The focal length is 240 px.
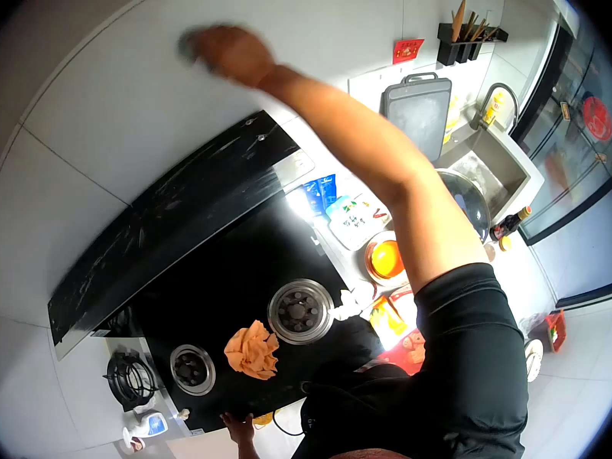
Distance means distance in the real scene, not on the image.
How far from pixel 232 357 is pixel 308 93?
745 millimetres

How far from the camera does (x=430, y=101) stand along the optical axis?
63.7 centimetres

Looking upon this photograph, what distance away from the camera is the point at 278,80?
0.288m

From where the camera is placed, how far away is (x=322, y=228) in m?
0.816

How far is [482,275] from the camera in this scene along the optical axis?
0.176 m

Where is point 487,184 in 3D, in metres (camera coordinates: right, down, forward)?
(1.000, -0.254, 0.989)

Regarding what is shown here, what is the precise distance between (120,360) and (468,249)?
1221 millimetres

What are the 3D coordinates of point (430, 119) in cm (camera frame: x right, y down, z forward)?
(45.7, -40.2, 70.2)

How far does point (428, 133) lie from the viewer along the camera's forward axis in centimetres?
74.2

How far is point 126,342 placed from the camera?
2.610 feet

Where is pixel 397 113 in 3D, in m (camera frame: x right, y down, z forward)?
(0.297, -0.372, 0.649)

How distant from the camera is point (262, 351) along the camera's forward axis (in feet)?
2.237

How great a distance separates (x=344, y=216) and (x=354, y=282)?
0.232 m

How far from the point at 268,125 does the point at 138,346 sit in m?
1.086

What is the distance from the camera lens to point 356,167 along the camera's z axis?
0.283 metres

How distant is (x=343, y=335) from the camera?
72.5 centimetres

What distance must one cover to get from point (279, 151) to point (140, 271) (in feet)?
1.092
